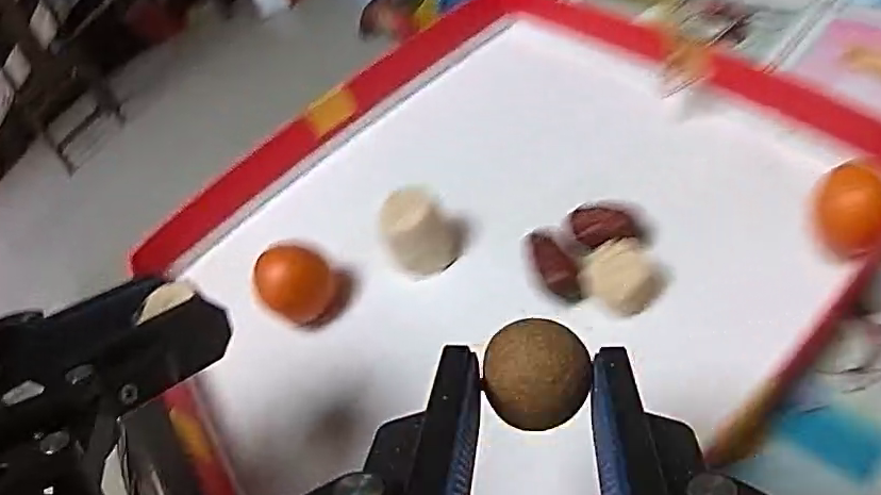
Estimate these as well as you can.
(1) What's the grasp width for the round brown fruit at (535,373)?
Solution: 19 millimetres
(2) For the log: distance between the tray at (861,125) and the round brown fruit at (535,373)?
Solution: 166 millimetres
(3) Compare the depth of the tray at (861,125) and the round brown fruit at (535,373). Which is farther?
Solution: The tray
